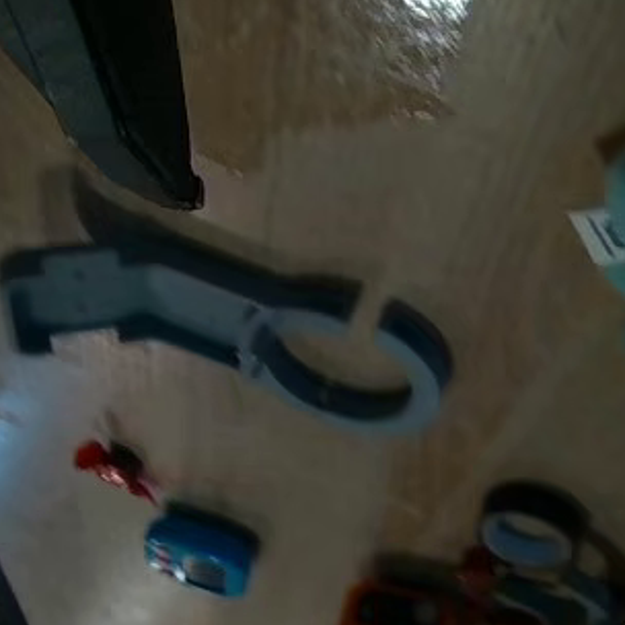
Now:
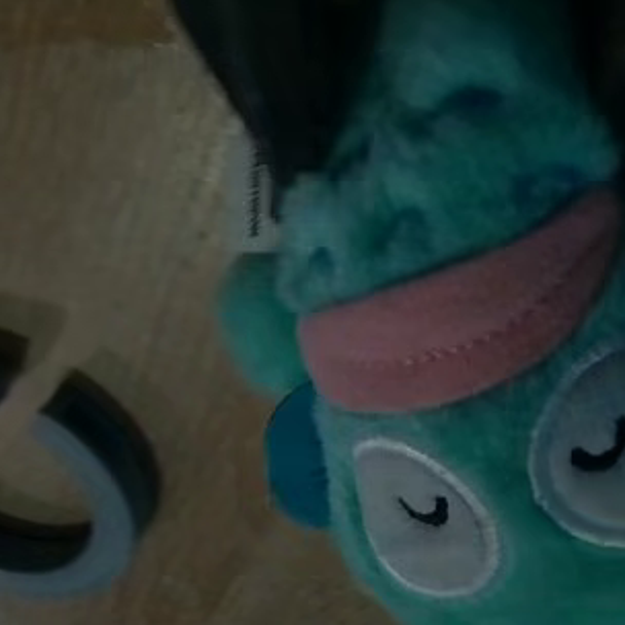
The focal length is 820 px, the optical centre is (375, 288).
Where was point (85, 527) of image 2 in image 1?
[405, 391]
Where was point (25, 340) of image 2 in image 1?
[361, 282]
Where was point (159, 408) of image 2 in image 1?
[450, 317]
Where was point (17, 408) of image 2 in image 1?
[360, 324]
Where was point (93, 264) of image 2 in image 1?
[406, 237]
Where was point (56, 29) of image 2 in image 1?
[381, 113]
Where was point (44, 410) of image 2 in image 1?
[378, 325]
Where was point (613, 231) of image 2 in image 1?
moved
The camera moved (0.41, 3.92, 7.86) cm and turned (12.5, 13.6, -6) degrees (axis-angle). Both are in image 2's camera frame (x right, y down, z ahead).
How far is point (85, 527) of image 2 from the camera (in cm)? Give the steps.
Same point in image 1: (405, 391)
Lens distortion: small
Without the rotation = (405, 391) rotated by (-12.5, -13.6, 6) degrees = (182, 578)
Disparity in x = 182 − 85 = 97 px
Pixels from centre = 182 − 375 = -193 px
Depth = (focal length × move right − pixels from centre × move ahead) / disparity = (820 × 0.41 − (-193) × 7.86) / 97 = (336.2 − (-1516.98)) / 97 = 1853.18 / 97 = 19.1 cm
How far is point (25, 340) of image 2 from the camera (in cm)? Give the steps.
Same point in image 1: (361, 282)
Lens distortion: small
Without the rotation = (361, 282) rotated by (-12.5, -13.6, 6) degrees = (150, 455)
Disparity in x = 150 − 25 = 125 px
Pixels from centre = 150 − 375 = -225 px
Depth = (focal length × move right − pixels from centre × move ahead) / disparity = (820 × 0.41 − (-225) × 7.86) / 125 = (336.2 − (-1768.5)) / 125 = 2104.7 / 125 = 16.8 cm
